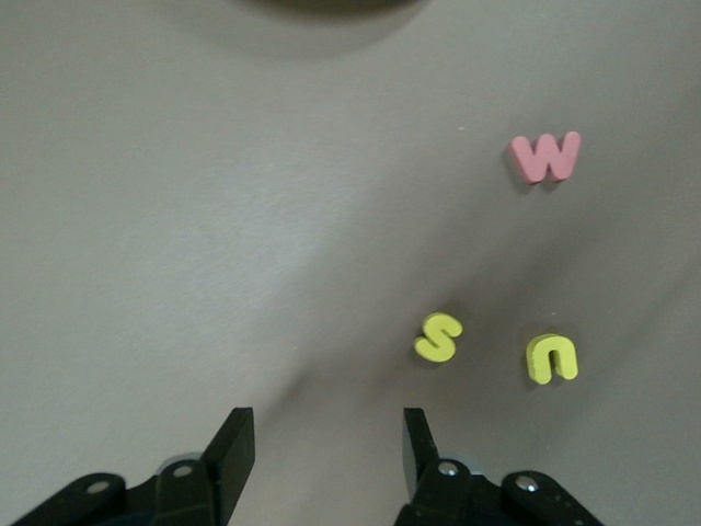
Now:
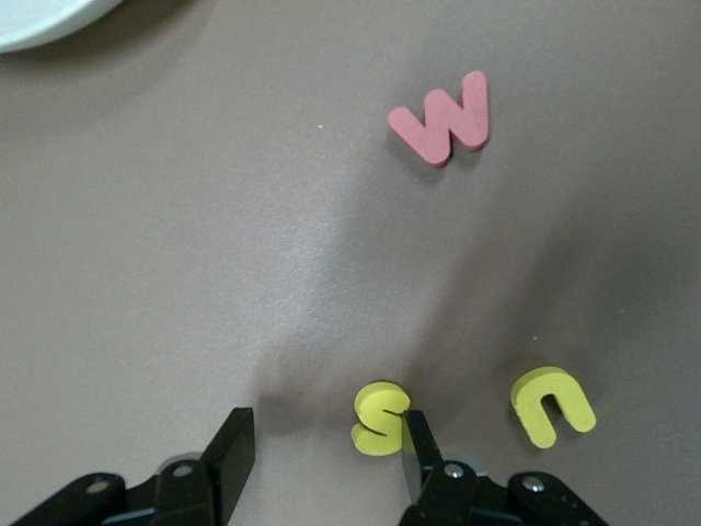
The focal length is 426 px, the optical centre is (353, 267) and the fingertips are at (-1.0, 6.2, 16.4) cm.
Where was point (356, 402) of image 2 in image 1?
[423, 321]
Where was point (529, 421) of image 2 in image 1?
[538, 364]
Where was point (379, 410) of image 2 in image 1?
[438, 329]
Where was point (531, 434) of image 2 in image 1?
[536, 373]
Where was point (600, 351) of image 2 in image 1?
[592, 328]
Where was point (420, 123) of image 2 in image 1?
[531, 151]
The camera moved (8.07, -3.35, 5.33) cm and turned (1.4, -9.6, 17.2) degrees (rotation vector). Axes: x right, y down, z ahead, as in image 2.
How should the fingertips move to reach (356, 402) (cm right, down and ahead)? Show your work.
Same point in image 1: (423, 321)
Lens distortion: small
With the camera's turn undone = (423, 321) rotated by (-1.4, 9.6, -17.2) degrees = (514, 299)
Parallax in x = 514 - 356 = 158 px
Pixels from centre = 514 - 353 = 161 px
Depth = (focal length · move right - pixels from centre · move ahead) / parallax = (426 · 8.07 - 161 · 5.33) / 158 = (3437.82 - 858.13) / 158 = 2579.69 / 158 = 16.3 cm
Right of the camera = (x - centre x) · depth / focal length = (356 - 353) · 16.3 / 426 = 0.1 cm
Down from the camera = (y - centre y) · depth / focal length = (402 - 267) · 16.3 / 426 = 5.2 cm
From the fingertips = (right, down, depth) - fingertips = (0.1, 5.2, 16.3) - (-1.0, 6.2, 16.4) = (1.1, -1.0, -0.1) cm
Between the fingers? maybe
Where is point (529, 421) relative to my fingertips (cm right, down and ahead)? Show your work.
Same point in image 1: (538, 364)
Lens distortion: small
With the camera's turn undone = (538, 364) rotated by (-1.4, 9.6, -17.2) degrees = (656, 308)
Parallax in x = 656 - 529 = 127 px
Pixels from centre = 656 - 353 = 303 px
Depth = (focal length · move right - pixels from centre · move ahead) / parallax = (426 · 8.07 - 303 · 5.33) / 127 = (3437.82 - 1614.99) / 127 = 1822.83 / 127 = 14.4 cm
Right of the camera = (x - centre x) · depth / focal length = (529 - 353) · 14.4 / 426 = 5.9 cm
Down from the camera = (y - centre y) · depth / focal length = (421 - 267) · 14.4 / 426 = 5.2 cm
From the fingertips = (right, down, depth) - fingertips = (5.9, 5.2, 14.4) - (-1.0, 6.2, 16.4) = (6.9, -1.0, -2.0) cm
Between the fingers? no
